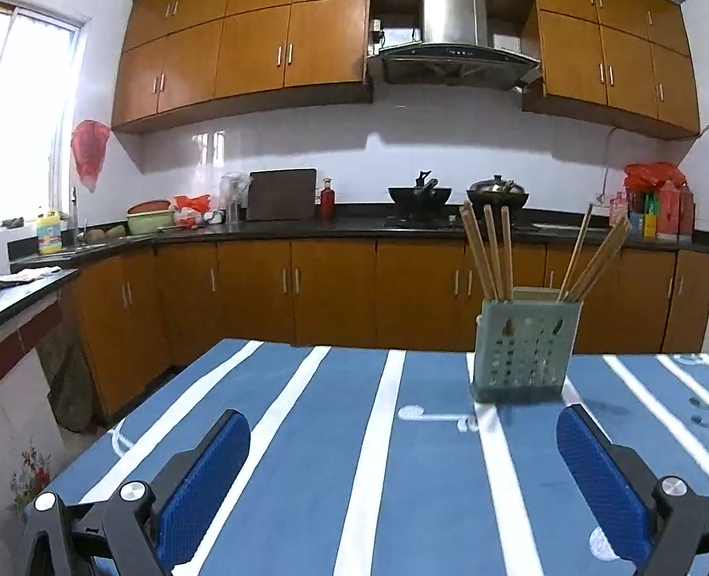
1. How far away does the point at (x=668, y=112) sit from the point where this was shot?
136.1 centimetres.
